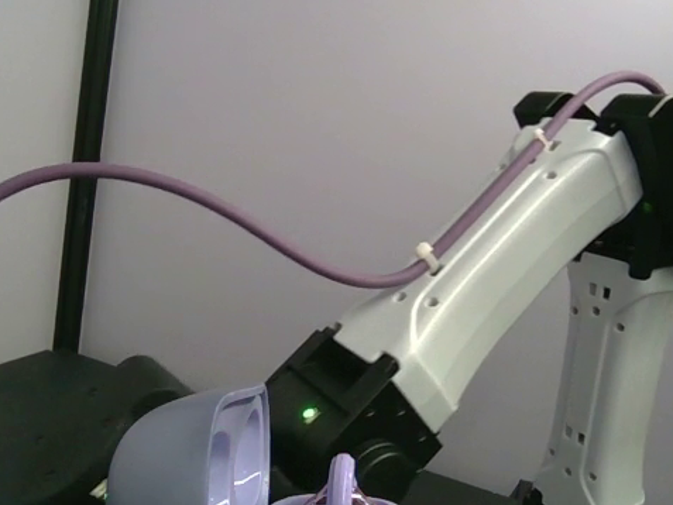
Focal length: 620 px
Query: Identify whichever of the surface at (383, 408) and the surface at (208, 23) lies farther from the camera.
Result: The surface at (208, 23).
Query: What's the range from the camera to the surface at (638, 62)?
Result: ~71.4cm.
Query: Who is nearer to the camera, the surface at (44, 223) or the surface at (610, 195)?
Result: The surface at (610, 195).
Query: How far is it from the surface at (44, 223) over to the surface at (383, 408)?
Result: ~79.3cm.
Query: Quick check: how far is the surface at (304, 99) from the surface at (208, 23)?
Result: ~18.5cm.
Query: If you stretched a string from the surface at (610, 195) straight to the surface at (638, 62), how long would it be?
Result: ~47.4cm.
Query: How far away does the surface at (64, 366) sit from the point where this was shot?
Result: ~88.7cm.
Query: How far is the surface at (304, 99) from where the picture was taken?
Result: ~84.6cm.
